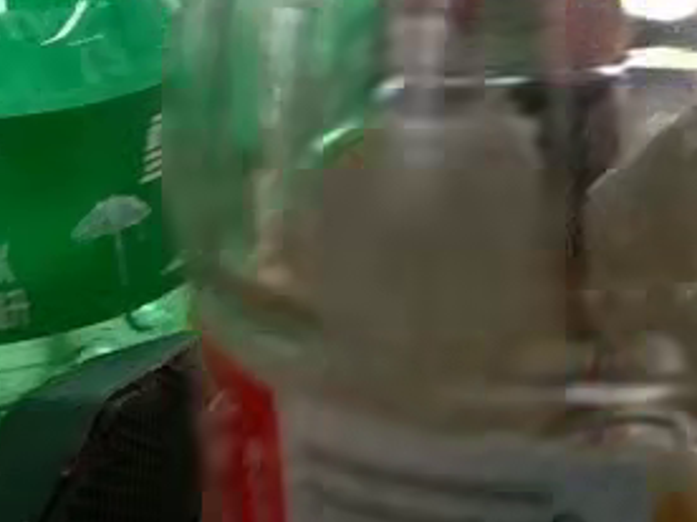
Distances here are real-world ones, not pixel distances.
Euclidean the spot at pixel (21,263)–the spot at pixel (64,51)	28 millimeters
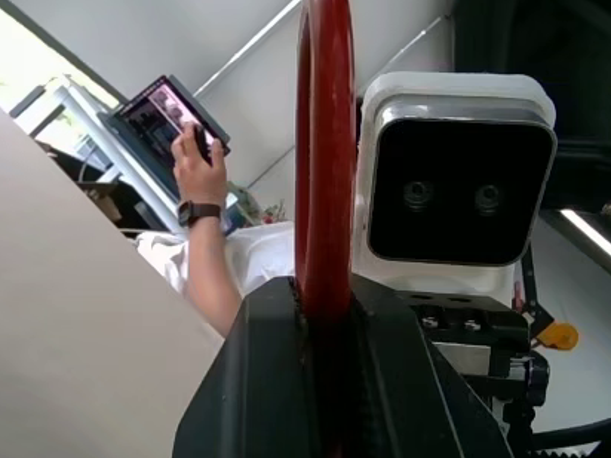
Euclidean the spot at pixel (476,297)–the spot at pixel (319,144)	108 millimeters
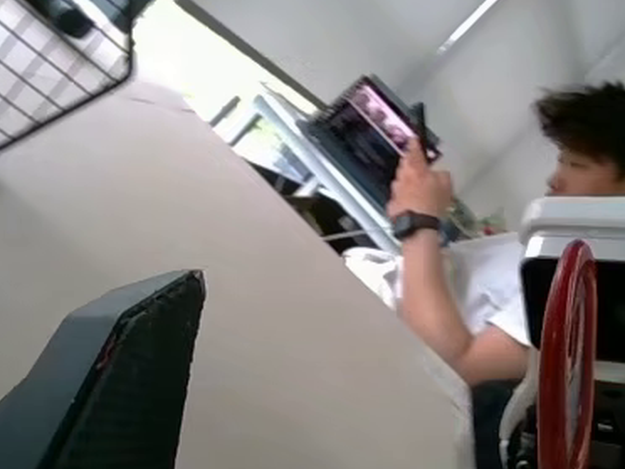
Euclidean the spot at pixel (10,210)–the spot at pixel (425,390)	394 millimeters
